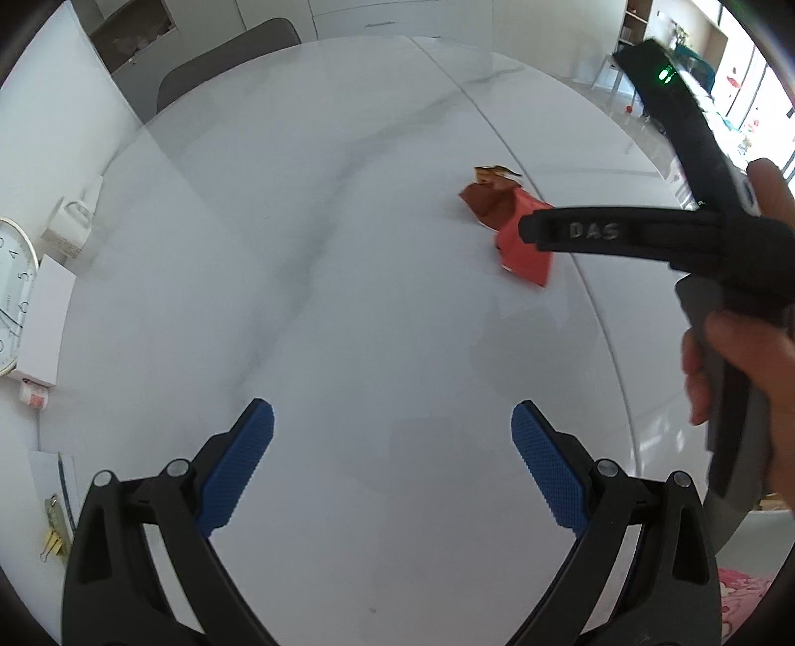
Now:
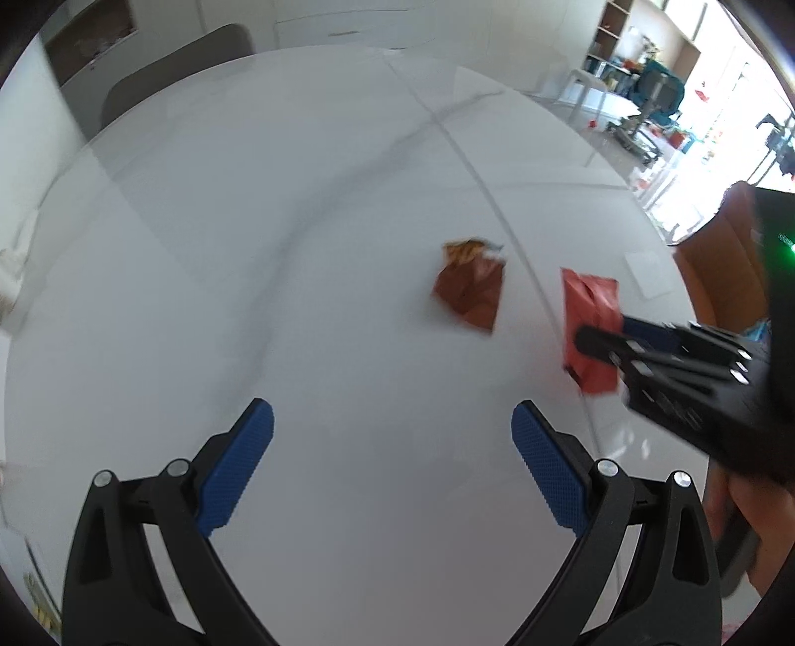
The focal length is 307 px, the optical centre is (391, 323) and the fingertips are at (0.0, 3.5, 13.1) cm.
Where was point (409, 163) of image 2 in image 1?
[438, 125]
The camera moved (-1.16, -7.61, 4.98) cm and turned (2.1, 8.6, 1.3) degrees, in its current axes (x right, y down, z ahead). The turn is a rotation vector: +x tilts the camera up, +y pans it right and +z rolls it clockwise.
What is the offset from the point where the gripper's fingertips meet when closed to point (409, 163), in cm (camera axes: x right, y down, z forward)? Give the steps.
In image 1: (438, 125)
Lens distortion: too large to triangulate
Depth ≈ 26.8 cm
Right of the camera ≈ 1.7 cm
Down from the camera ≈ -15.5 cm
From the fingertips = (right, down, depth) - fingertips = (1.7, -15.5, 26.8) - (0.0, 3.5, 13.1) = (1.7, -19.0, 13.7) cm
Is that point where the fingertips would close? no
